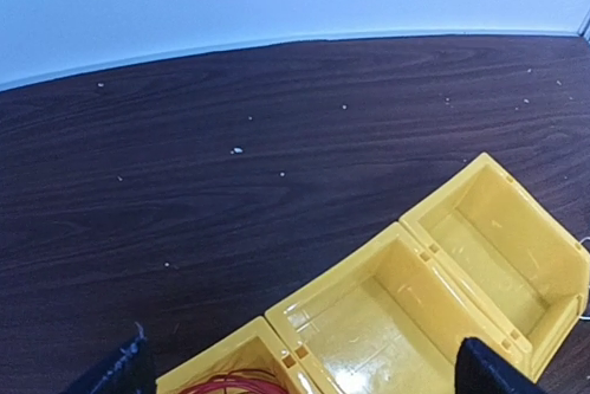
**Which side of the fingers is the yellow bin at (376, 329) on, and how far over?**
6.0 cm right

**How far into the scene is the yellow bin at (376, 329), counting from the camera?**
roughly 30.7 cm

